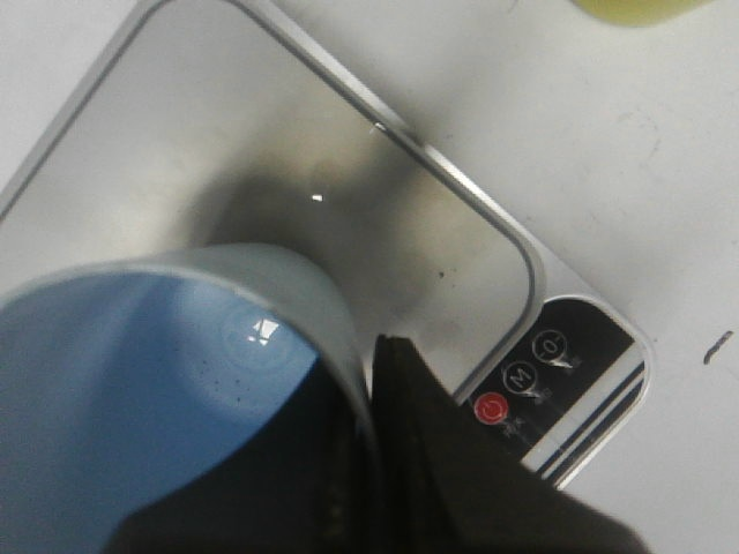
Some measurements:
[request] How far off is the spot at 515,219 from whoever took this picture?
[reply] 20.0cm
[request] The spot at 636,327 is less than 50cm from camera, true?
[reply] yes
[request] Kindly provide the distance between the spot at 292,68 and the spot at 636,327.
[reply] 14.7cm
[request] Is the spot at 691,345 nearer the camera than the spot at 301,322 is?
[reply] no
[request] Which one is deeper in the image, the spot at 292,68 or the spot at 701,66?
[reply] the spot at 701,66
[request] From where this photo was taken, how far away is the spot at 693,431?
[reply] 21.3cm
